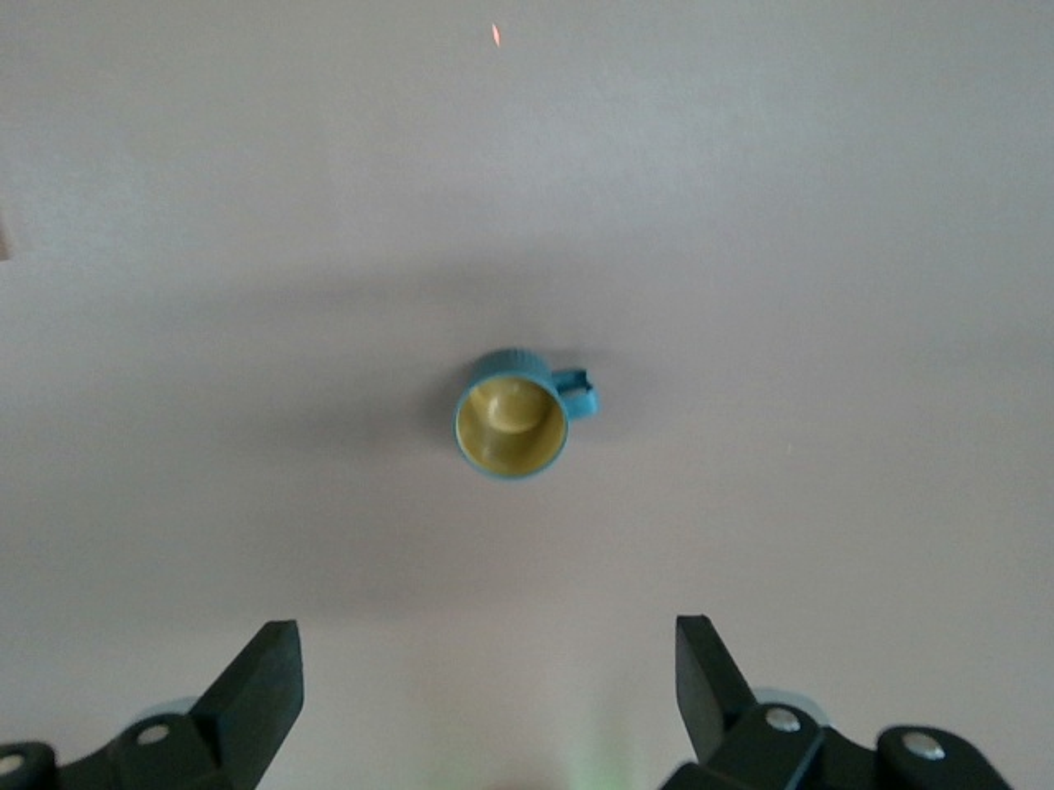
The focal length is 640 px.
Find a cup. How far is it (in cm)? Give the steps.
Pixel: (517, 407)
Edge pixels: (504, 478), (543, 361)
Apparent size = √((543 - 504)² + (478 - 361)²) = 123 px
Real size ≈ 9.9 cm
Depth = focal length · real size / apparent size = 640 · 9.9 / 123 = 51.5 cm
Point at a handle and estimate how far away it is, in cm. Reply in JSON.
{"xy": [580, 399], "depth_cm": 48.4}
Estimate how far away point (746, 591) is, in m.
0.606
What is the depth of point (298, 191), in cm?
50.4
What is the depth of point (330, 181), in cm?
50.2
